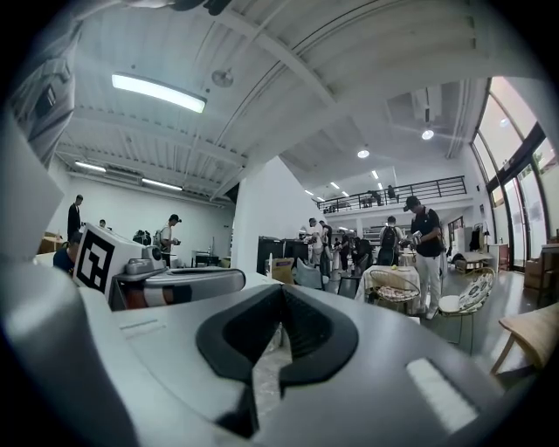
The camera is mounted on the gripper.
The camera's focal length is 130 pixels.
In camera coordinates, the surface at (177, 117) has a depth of 130.7 centimeters.
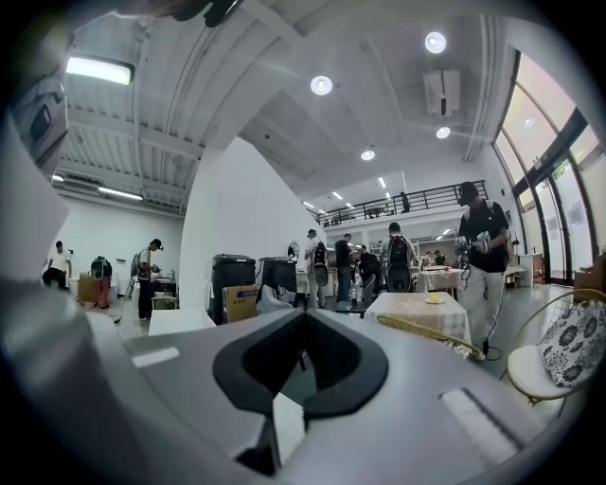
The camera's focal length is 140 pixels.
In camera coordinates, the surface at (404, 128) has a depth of 359.2 centimeters.
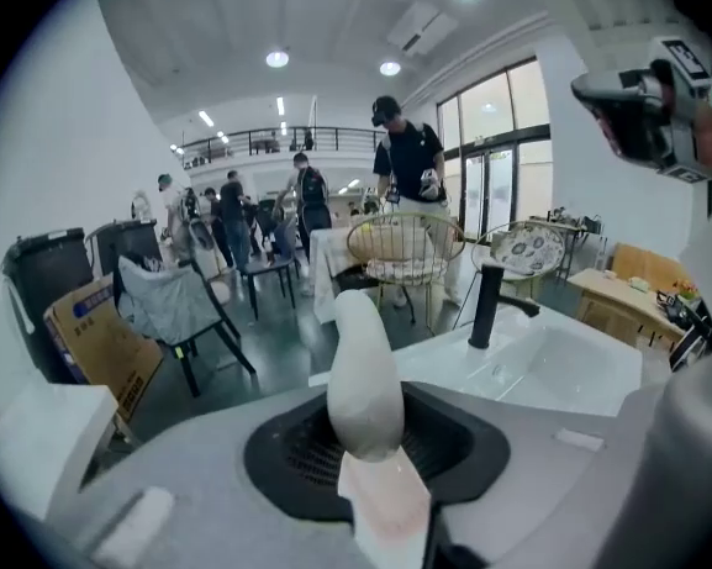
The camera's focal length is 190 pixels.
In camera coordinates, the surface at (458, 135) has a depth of 394.6 centimeters.
